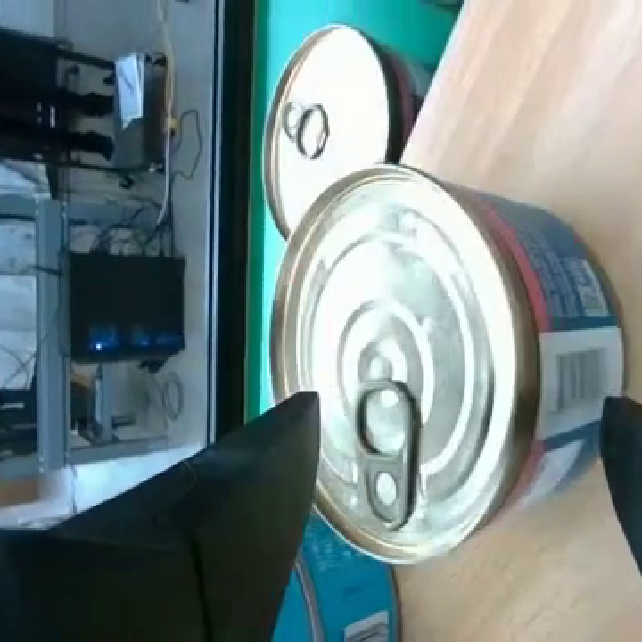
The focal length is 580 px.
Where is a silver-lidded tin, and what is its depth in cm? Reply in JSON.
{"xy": [448, 330], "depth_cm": 10.6}
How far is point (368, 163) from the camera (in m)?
0.20
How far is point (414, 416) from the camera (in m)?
0.11
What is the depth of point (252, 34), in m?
0.34
